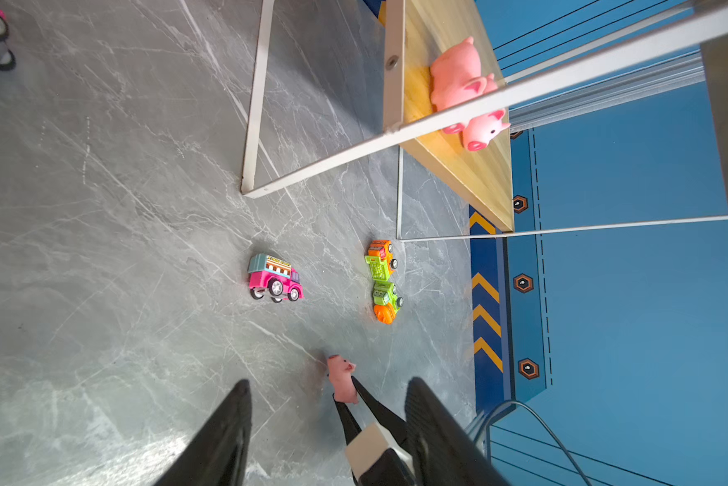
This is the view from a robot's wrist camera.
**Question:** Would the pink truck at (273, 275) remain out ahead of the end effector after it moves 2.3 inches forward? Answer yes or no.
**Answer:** Yes

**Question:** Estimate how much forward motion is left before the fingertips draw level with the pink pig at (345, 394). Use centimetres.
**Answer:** 12.9

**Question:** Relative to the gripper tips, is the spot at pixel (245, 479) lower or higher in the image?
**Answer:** Lower

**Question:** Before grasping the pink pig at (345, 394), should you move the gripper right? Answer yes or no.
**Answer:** Yes

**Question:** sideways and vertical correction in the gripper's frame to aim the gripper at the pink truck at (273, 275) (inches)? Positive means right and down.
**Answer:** [-1.9, 2.0]

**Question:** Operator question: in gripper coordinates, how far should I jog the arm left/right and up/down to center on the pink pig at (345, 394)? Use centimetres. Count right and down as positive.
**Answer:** [1.7, 18.1]

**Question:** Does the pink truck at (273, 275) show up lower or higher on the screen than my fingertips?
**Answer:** Higher

